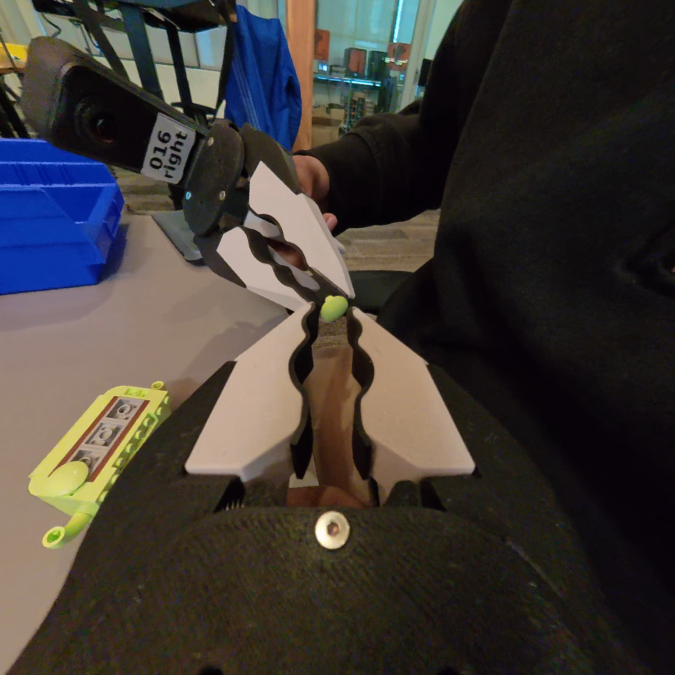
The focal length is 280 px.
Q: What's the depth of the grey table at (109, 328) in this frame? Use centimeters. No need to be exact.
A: 27
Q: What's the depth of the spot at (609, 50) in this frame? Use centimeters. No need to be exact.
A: 12
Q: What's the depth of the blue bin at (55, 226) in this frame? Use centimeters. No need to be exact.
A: 26
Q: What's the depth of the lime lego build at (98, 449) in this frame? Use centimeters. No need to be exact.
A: 15
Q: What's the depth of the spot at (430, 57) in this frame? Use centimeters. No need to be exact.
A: 359
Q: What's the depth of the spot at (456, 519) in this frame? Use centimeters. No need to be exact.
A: 5
